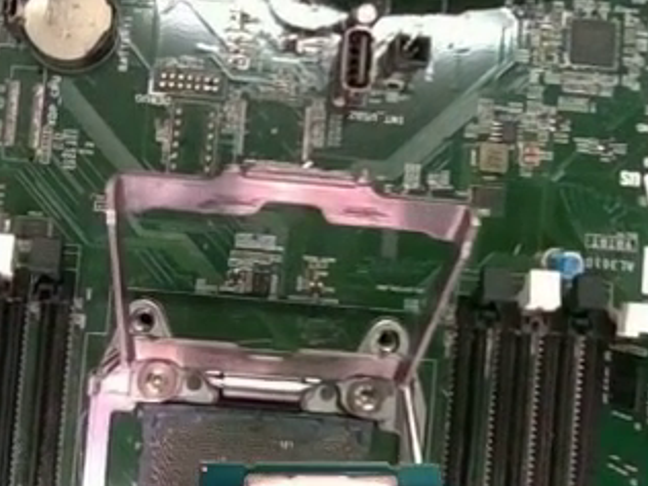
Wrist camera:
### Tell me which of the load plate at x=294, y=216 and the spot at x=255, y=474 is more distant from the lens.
the load plate at x=294, y=216

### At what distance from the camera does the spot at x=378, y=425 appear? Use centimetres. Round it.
19 centimetres

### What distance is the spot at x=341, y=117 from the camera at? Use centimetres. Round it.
19 centimetres

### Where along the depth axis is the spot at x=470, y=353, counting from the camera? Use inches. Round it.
7 inches

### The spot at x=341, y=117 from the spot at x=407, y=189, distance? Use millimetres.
23 millimetres

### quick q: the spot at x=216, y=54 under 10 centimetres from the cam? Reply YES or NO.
NO

